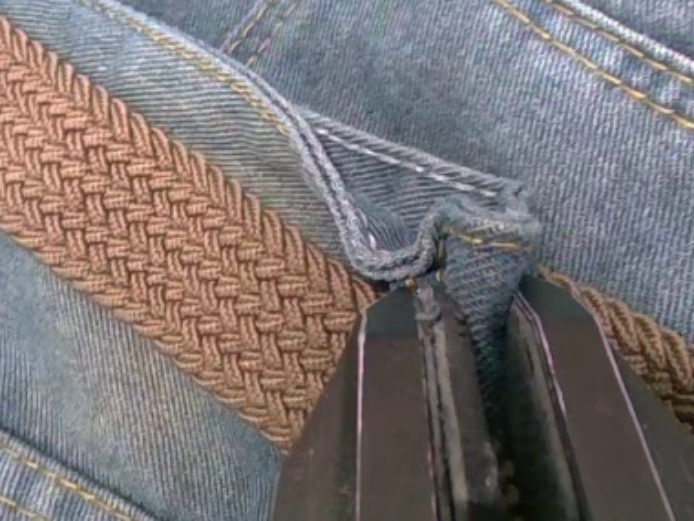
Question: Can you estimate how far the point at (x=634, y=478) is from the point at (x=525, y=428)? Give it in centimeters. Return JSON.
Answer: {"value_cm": 1.4}

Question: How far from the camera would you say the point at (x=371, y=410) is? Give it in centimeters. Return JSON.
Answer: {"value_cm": 6.6}

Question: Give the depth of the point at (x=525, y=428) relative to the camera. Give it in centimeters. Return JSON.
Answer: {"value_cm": 7.2}

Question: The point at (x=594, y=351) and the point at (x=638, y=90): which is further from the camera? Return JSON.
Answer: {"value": "point at (x=638, y=90)"}

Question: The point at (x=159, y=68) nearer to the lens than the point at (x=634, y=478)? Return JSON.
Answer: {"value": false}

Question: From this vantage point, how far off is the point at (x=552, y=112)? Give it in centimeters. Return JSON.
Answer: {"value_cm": 10.9}

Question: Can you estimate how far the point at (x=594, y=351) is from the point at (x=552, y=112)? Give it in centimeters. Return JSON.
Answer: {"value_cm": 5.0}

